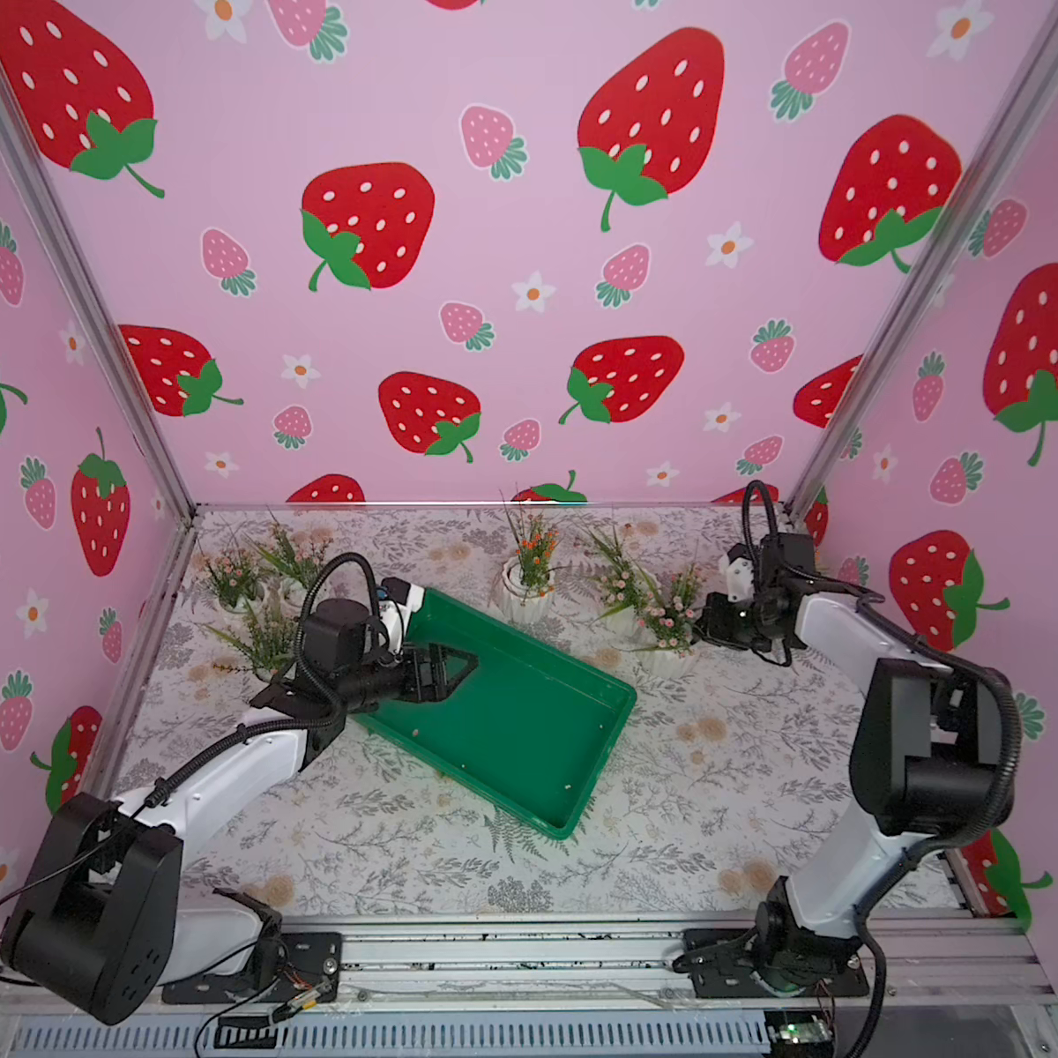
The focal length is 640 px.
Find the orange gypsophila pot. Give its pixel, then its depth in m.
(527, 580), 1.043 m
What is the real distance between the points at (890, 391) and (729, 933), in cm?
83.8
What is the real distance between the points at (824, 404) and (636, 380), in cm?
33.1
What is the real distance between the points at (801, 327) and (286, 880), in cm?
109.4
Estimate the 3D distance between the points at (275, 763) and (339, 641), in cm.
13.3
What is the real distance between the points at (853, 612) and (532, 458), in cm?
65.8
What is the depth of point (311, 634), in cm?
66.2
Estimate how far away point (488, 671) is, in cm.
101.2
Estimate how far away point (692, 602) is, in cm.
96.7
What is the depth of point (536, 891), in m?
0.812
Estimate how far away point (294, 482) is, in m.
1.228
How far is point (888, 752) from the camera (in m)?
0.502
